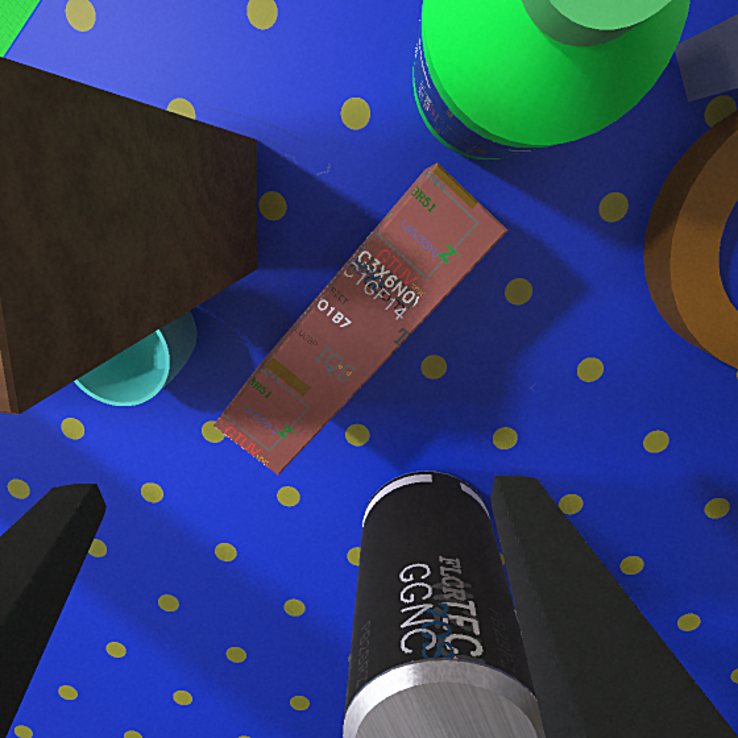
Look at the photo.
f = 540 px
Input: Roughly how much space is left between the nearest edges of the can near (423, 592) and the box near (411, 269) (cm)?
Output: 5.7 centimeters
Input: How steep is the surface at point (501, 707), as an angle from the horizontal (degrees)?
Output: 0°
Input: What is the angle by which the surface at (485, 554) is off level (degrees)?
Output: 89°
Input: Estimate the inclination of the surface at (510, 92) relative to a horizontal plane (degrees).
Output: 54°
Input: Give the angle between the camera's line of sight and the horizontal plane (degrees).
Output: 71°
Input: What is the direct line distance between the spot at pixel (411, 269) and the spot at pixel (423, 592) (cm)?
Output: 11.3 centimeters
